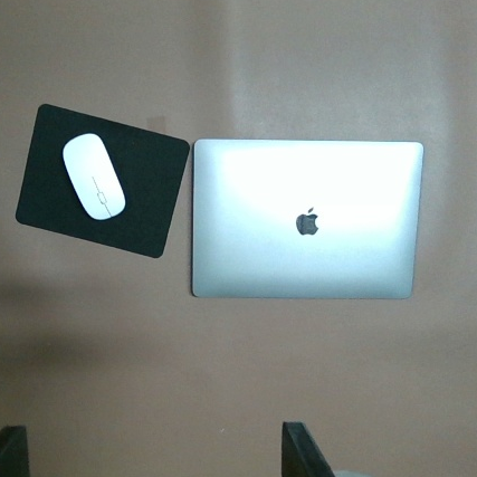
If crop_x is updated from the laptop near (305, 219)'s center x to the white mouse near (95, 175)'s center x, does the crop move toward the left or right?

Left.

After a horizontal flip of the image, would the white mouse near (95, 175) sit on the left side of the laptop near (305, 219)?

No.

